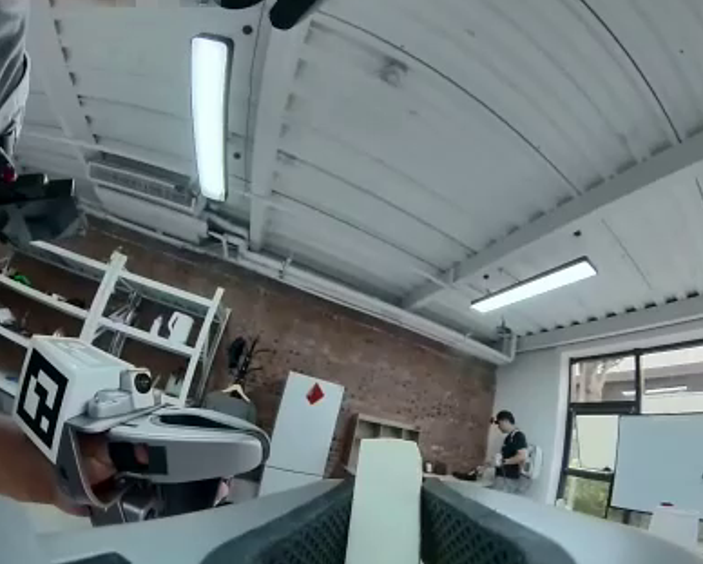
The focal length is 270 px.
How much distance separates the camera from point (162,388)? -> ~2.29 m.
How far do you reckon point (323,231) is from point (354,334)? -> ~1.28 m.
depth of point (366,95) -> ~1.54 m.
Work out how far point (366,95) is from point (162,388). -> ~2.89 m.
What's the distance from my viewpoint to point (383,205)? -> ~2.32 m.
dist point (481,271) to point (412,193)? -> ~0.92 m.
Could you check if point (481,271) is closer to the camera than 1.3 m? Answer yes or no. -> No.
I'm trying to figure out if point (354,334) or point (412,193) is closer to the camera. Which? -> Point (412,193).
